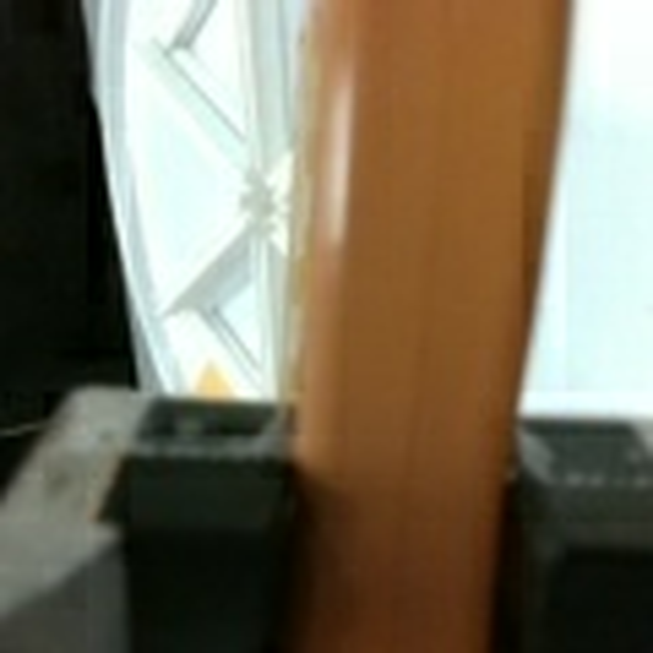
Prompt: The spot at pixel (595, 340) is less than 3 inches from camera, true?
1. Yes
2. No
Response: 2

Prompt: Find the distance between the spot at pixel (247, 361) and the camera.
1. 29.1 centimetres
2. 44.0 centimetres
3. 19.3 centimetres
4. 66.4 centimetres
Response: 1

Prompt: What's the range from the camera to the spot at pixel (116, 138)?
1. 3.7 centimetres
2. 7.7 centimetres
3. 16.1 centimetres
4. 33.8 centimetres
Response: 4

